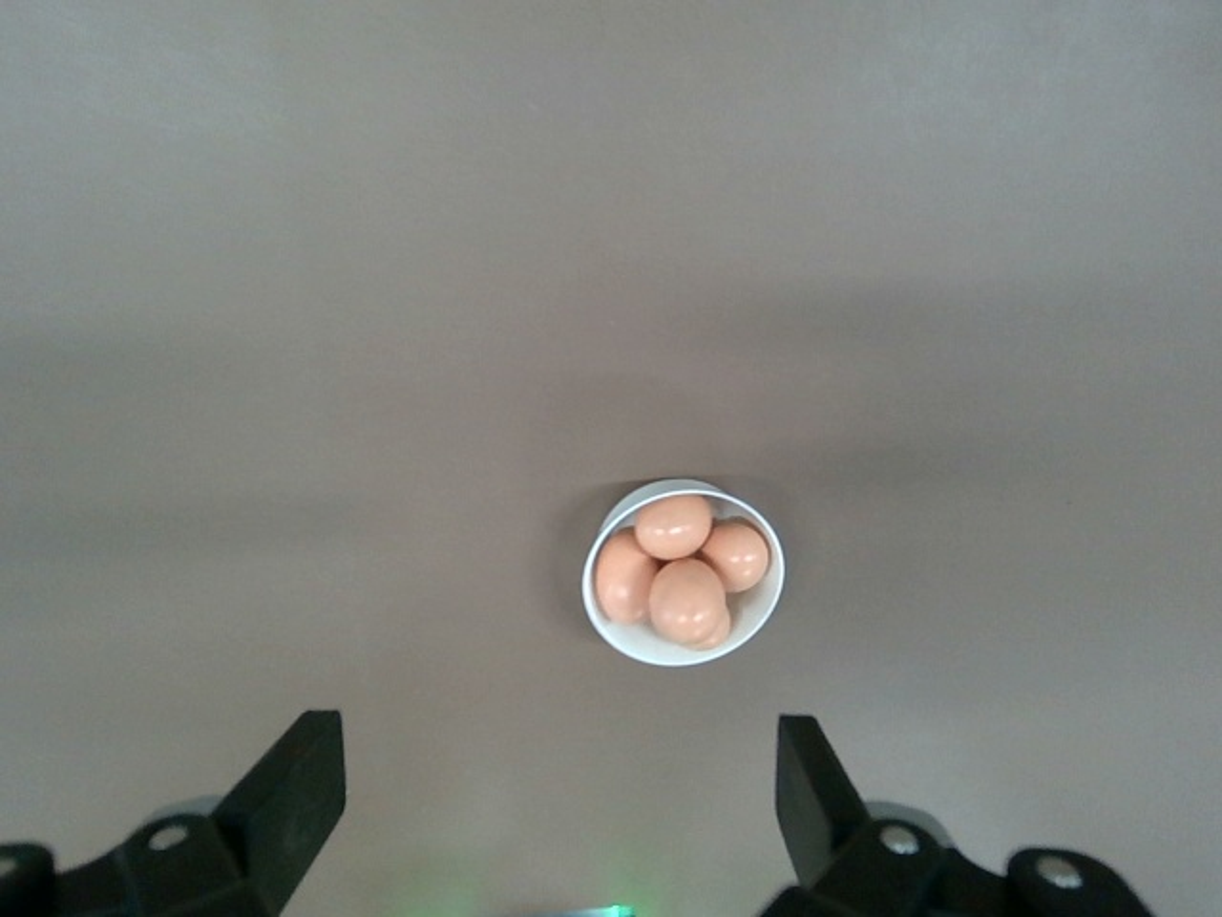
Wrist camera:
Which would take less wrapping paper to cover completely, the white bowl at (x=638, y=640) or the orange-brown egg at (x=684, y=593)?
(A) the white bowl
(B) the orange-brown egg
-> B
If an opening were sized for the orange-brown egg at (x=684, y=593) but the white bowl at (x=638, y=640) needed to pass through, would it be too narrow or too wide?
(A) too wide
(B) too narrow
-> B
